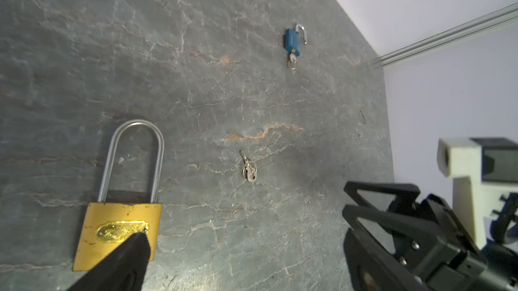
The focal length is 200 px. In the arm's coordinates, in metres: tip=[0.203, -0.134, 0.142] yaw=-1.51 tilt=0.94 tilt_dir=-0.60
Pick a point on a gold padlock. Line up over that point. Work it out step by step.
Gold padlock: at (117, 218)
Going straight down, the gripper lands at: (155, 216)
Gap right in the image ≈ -0.030 m
Gap up in the image ≈ 0.002 m
Image right, in the arm's axes = (cos(yaw), sin(yaw)) = (cos(-1.51), sin(-1.51)) = (0.061, -0.998)
Image up, in the arm's axes = (-sin(yaw), cos(yaw)) = (0.998, 0.061)
Move = gap right × image right + gap up × image up = -0.030 × (0.061, -0.998) + 0.002 × (0.998, 0.061) = (0.000, 0.030) m
Goal = tip + move = (0.203, -0.134) + (0.000, 0.030) = (0.203, -0.104) m
Length of the move = √(0.000² + 0.030²) = 0.030 m
Already lined up (within 0.02 m)? 0.030 ≥ 0.02, so no
